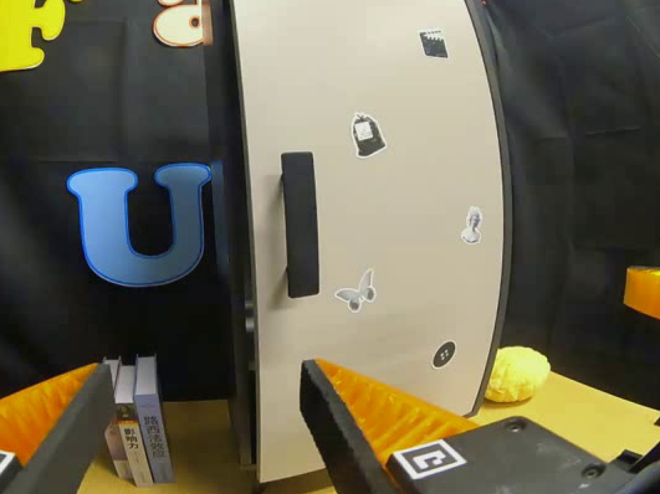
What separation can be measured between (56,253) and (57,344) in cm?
24.4

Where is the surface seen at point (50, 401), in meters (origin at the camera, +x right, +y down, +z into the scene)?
(-0.087, 0.066, 0.102)

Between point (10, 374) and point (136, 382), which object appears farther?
point (10, 374)

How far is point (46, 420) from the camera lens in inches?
3.58

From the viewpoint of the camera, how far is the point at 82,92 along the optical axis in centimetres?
67.0

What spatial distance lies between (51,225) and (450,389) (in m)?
0.817

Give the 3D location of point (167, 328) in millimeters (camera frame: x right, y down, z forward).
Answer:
(-344, 216, 812)

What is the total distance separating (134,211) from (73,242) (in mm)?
156

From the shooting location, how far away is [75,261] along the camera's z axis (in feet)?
2.339

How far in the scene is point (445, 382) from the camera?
0.511 m

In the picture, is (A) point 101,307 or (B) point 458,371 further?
(A) point 101,307

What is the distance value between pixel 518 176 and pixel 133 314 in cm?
121.9

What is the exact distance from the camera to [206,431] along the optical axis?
0.724 metres

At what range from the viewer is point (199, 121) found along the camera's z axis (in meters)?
0.791

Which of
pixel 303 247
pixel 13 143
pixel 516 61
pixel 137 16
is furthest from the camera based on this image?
pixel 516 61

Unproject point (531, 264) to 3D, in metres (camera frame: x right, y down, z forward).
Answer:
(0.682, 0.096, 1.214)

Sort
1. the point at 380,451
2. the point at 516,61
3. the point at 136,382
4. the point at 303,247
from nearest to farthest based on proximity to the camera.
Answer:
the point at 380,451 → the point at 303,247 → the point at 136,382 → the point at 516,61

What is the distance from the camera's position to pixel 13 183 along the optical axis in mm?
628

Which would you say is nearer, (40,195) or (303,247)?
(303,247)

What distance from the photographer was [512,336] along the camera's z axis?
1.230 m

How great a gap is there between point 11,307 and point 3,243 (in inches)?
6.56

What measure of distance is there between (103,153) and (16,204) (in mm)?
236

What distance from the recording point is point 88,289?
73.3 cm
